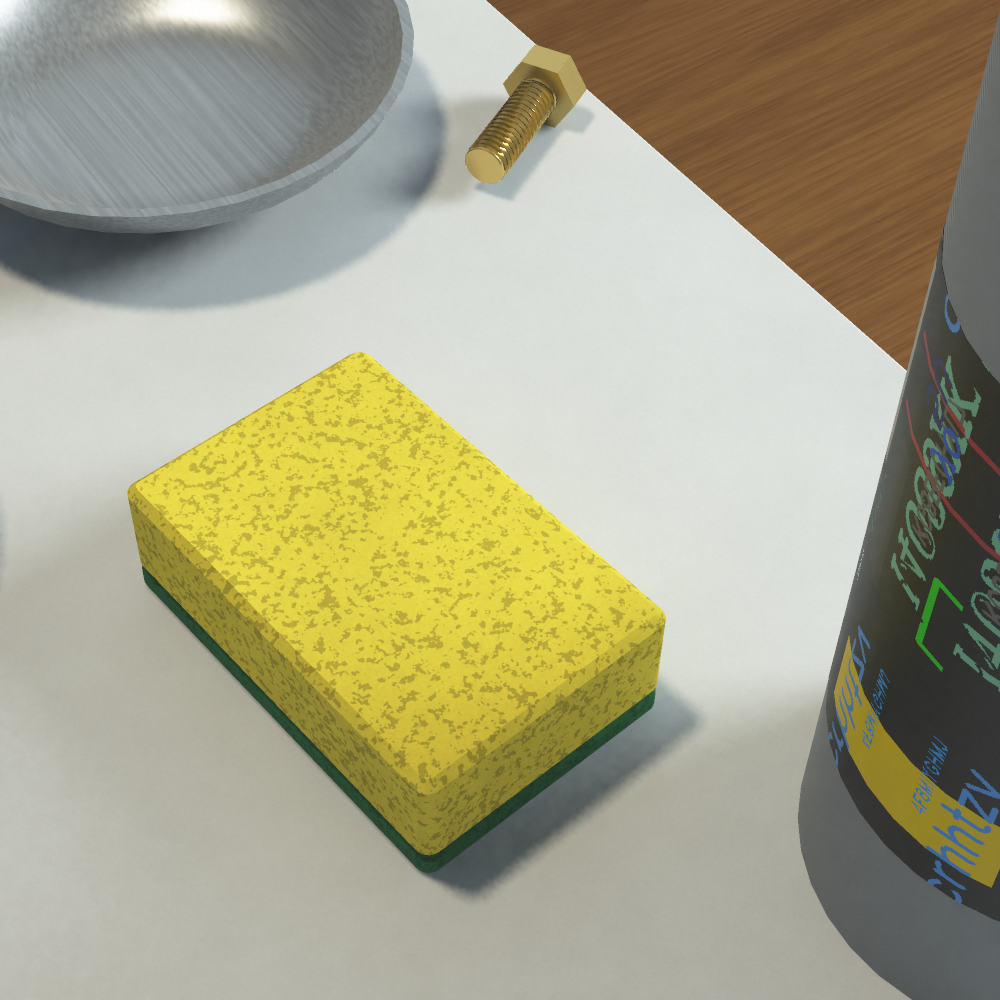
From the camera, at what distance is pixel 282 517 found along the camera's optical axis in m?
0.41

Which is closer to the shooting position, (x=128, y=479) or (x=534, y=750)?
(x=534, y=750)

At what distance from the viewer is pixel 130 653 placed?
1.398 ft

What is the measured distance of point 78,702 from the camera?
1.371 ft

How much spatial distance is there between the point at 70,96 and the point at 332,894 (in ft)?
0.84

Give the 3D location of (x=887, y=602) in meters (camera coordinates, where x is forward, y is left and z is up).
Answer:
(0.323, -0.064, -0.017)

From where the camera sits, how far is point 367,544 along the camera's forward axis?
0.41 m

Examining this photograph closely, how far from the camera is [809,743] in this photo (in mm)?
415

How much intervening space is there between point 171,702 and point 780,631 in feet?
0.44

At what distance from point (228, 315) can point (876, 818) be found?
222 millimetres

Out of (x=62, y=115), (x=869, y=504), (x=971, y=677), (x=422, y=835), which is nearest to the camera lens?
(x=971, y=677)

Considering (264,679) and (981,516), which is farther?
(264,679)

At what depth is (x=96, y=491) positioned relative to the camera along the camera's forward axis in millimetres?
456

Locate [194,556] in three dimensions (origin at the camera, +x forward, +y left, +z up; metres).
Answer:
(0.403, 0.063, -0.012)

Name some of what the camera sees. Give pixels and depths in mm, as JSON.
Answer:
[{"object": "sponge", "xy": [398, 605], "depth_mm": 395}]

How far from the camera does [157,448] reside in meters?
0.46

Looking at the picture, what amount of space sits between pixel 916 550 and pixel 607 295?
0.677ft

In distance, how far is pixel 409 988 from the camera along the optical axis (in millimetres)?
377
